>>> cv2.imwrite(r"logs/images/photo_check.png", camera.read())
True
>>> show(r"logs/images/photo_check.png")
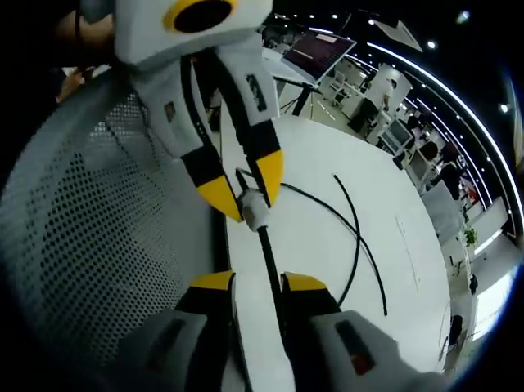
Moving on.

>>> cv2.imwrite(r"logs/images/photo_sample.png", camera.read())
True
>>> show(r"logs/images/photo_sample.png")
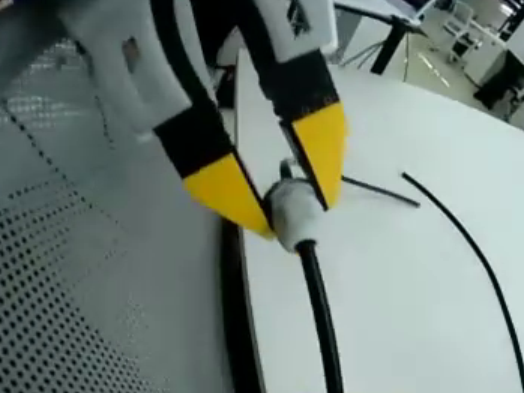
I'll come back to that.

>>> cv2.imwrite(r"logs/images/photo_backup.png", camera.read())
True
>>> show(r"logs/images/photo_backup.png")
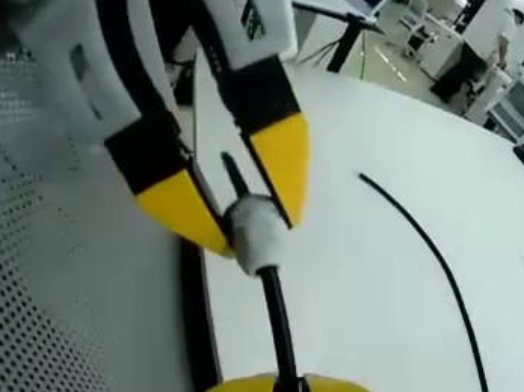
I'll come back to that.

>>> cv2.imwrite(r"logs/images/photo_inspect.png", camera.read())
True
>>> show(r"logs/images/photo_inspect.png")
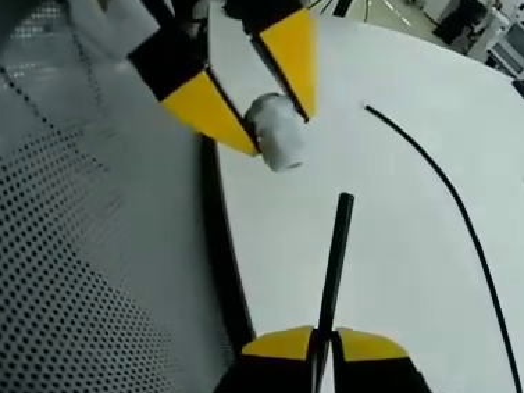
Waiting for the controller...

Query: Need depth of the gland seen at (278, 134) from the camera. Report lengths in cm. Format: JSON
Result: {"answer_cm": 11.3}
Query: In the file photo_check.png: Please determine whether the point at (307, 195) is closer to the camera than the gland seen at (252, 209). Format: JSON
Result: {"answer": false}
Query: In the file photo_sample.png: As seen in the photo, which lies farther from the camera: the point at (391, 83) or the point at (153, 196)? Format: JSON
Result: {"answer": "point at (391, 83)"}
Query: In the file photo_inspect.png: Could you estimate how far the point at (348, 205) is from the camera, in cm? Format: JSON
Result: {"answer_cm": 11.4}
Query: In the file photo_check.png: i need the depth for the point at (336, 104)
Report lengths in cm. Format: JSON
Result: {"answer_cm": 422.3}
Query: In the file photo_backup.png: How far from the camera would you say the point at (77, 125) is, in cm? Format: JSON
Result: {"answer_cm": 9.1}
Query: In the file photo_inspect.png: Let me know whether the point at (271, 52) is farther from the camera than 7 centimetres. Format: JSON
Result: {"answer": true}
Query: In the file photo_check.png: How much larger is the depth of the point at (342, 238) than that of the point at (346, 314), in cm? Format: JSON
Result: {"answer_cm": 28.4}
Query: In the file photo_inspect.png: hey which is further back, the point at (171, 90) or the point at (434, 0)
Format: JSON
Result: {"answer": "point at (434, 0)"}
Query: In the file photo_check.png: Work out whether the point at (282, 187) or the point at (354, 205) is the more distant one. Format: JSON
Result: {"answer": "point at (354, 205)"}
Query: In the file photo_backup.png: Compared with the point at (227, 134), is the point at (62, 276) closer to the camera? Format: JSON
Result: {"answer": true}
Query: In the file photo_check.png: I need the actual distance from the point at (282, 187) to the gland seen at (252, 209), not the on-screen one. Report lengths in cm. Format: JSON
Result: {"answer_cm": 24.1}
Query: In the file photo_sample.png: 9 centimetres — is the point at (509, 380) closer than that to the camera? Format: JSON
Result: {"answer": false}
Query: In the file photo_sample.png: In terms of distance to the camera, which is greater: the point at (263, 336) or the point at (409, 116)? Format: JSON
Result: {"answer": "point at (409, 116)"}
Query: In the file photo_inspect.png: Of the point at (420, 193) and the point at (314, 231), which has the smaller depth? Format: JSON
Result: {"answer": "point at (314, 231)"}
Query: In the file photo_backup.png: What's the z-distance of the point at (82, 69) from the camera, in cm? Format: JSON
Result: {"answer_cm": 8.4}
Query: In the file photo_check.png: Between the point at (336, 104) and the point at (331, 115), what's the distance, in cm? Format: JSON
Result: {"answer_cm": 127.3}
